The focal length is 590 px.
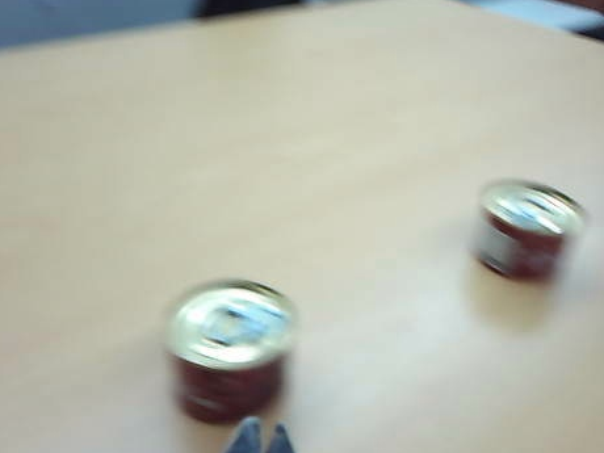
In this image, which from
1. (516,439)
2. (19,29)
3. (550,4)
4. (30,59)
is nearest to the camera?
(516,439)

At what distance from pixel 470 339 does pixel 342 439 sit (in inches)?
3.65

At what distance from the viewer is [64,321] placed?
1.052 feet

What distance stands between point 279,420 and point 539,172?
0.303 metres

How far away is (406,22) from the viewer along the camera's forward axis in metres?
0.807

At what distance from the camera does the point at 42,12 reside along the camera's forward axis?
72.31 inches

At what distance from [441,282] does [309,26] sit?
52.9 cm

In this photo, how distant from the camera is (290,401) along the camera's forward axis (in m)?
0.277

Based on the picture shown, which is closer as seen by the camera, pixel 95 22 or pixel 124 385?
pixel 124 385

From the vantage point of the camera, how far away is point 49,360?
0.976 ft

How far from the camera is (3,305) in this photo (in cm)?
33.0

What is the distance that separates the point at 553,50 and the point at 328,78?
301 mm

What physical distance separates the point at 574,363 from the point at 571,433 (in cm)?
4.5

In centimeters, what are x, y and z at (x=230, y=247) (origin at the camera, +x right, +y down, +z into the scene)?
(-4.5, 1.3, 37.5)

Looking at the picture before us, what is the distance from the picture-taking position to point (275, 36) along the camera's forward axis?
74.4cm

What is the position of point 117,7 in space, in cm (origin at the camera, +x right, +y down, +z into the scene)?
(-59.7, -71.1, 194.1)

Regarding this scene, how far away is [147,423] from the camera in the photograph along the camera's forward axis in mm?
267

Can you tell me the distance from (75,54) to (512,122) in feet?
1.560

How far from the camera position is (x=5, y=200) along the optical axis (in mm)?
418

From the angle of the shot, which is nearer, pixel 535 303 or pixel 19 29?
pixel 535 303

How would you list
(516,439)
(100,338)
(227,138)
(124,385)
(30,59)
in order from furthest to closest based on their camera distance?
(30,59), (227,138), (100,338), (124,385), (516,439)

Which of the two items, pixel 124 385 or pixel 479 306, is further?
pixel 479 306

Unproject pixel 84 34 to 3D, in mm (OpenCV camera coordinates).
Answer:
(-695, -615, 1927)
